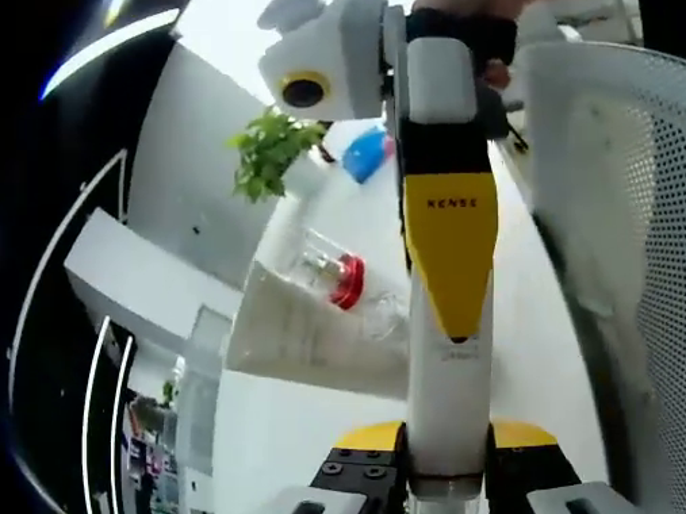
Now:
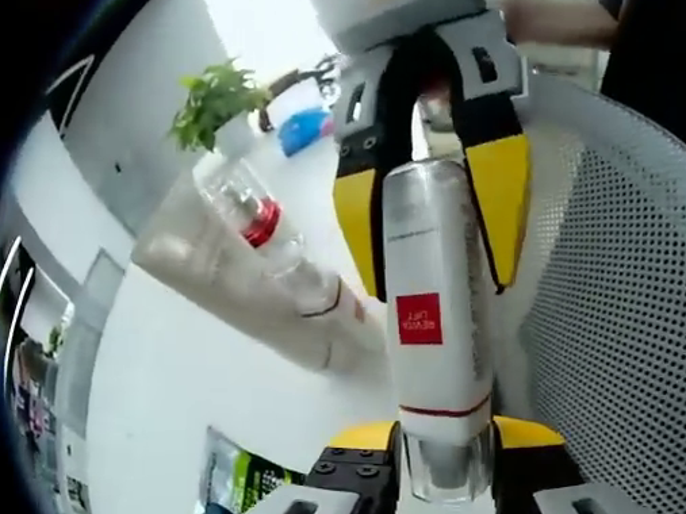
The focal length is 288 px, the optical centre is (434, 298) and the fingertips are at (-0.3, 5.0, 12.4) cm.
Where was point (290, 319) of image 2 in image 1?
[398, 371]
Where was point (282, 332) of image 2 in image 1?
[394, 383]
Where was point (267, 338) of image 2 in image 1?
[375, 392]
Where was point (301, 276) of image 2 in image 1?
[401, 333]
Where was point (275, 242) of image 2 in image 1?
[366, 301]
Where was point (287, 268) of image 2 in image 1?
[386, 330]
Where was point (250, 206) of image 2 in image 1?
[331, 270]
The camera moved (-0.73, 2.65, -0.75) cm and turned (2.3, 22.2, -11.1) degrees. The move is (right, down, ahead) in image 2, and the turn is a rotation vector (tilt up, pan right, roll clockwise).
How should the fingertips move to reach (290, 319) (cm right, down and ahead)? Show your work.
In image 1: (398, 371)
Lens distortion: noticeable, but triangulation still works here
Without the rotation = (398, 371) rotated by (-2.3, -22.2, 11.1) degrees = (254, 374)
Shift in y = 374 - 319 = 55 px
Pixels from centre = 374 - 298 = 76 px
Depth = (focal length * move down - pixels from centre * move ahead) / shift = (288 * 2.65 - 76 * (-0.75)) / 55 = (763.2 - (-57)) / 55 = 820.2 / 55 = 14.9 cm
Right of the camera: about -8.2 cm
Down from the camera: about 1.2 cm
Offset = (right, down, depth) - fingertips = (-8.2, 1.2, 14.9) - (-0.3, 5.0, 12.4) = (-7.9, -3.8, 2.5) cm
Between the fingers? no
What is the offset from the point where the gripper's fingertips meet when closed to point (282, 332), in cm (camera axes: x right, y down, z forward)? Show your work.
In image 1: (394, 383)
Lens distortion: noticeable, but triangulation still works here
Without the rotation = (394, 383) rotated by (-2.3, -22.2, 11.1) degrees = (245, 387)
Shift in y = 387 - 332 = 55 px
Pixels from centre = 387 - 298 = 89 px
Depth = (focal length * move down - pixels from centre * move ahead) / shift = (288 * 2.65 - 89 * (-0.75)) / 55 = (763.2 - (-66.75)) / 55 = 829.95 / 55 = 15.1 cm
Right of the camera: about -9.0 cm
Down from the camera: about 2.0 cm
Offset = (right, down, depth) - fingertips = (-9.0, 2.0, 15.1) - (-0.3, 5.0, 12.4) = (-8.7, -3.0, 2.7) cm
Between the fingers? no
